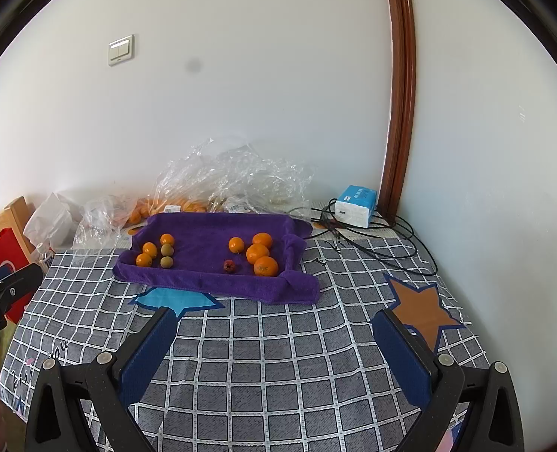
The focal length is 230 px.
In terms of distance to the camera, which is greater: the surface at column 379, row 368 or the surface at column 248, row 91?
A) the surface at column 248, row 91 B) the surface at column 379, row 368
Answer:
A
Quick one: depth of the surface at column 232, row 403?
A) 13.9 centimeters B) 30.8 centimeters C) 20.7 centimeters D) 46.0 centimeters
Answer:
C
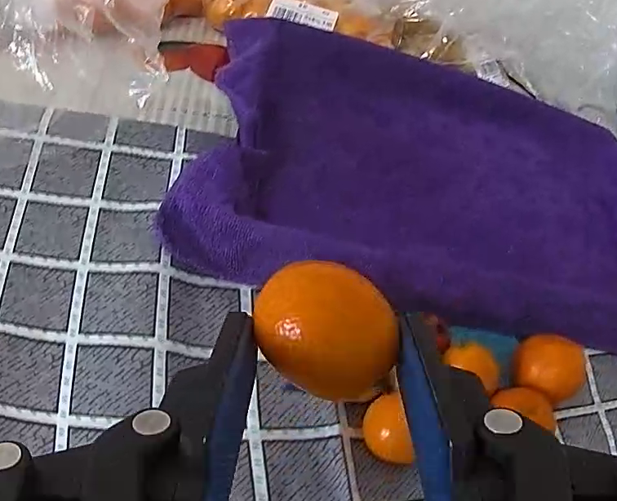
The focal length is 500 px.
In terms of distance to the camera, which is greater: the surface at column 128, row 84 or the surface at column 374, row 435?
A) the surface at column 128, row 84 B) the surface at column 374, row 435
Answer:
A
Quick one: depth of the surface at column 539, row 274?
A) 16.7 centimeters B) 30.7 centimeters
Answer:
B
